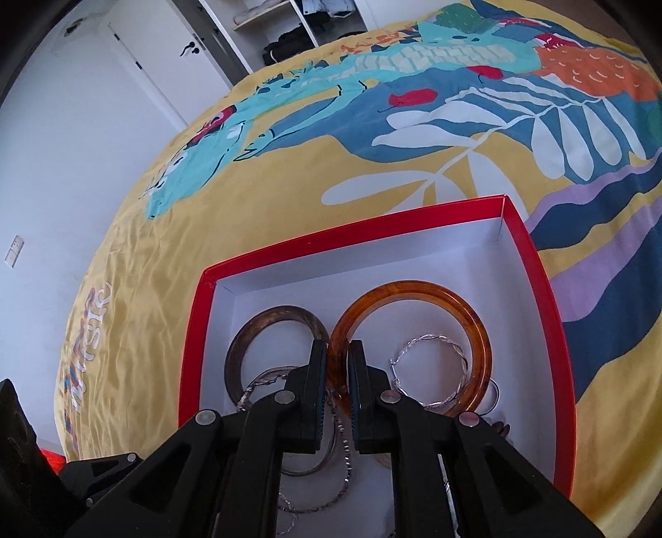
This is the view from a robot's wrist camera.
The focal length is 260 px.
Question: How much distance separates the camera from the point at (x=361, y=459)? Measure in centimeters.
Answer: about 11.1 cm

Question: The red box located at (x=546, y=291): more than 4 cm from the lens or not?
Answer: yes

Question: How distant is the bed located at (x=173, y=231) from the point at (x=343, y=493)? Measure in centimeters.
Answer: about 36.4 cm

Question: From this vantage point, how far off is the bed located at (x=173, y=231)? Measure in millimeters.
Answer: about 307 mm

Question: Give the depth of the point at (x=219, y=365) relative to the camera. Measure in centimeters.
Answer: about 16.7 cm

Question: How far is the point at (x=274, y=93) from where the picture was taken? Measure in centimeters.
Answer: about 47.5 cm

